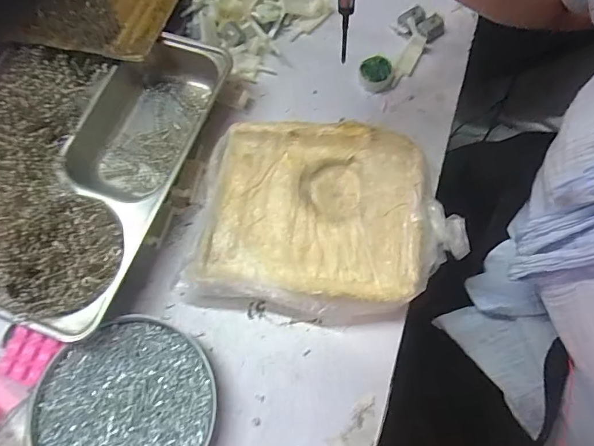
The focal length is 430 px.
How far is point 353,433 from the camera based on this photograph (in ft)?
1.091

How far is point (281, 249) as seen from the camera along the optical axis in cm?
35.8

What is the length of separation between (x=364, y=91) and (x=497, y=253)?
0.683 feet

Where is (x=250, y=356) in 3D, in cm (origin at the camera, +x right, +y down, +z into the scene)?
(-3.8, 11.0, 35.8)

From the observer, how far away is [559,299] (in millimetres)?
290

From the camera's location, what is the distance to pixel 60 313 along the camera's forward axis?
33.9cm

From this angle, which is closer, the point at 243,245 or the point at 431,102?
the point at 243,245

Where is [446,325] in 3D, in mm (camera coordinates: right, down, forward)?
(150, 103, 429)

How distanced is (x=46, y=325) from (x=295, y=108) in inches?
11.33

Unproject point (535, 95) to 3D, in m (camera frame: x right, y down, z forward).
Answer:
(0.494, -0.265, 0.877)

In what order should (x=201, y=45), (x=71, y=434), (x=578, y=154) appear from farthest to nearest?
(x=201, y=45) → (x=71, y=434) → (x=578, y=154)

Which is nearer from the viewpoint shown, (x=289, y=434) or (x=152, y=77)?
(x=289, y=434)

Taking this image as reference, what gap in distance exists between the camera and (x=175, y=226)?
398mm

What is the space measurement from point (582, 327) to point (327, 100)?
0.299 metres

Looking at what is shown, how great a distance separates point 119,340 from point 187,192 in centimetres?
13.7

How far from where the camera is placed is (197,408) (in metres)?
0.336

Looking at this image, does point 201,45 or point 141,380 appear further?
point 201,45

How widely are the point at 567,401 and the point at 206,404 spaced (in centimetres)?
30.0

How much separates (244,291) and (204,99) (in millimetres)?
203

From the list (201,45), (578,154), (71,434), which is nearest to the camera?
(578,154)

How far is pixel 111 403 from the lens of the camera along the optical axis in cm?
34.2

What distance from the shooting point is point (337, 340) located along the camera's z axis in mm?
357

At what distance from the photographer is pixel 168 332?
14.02 inches
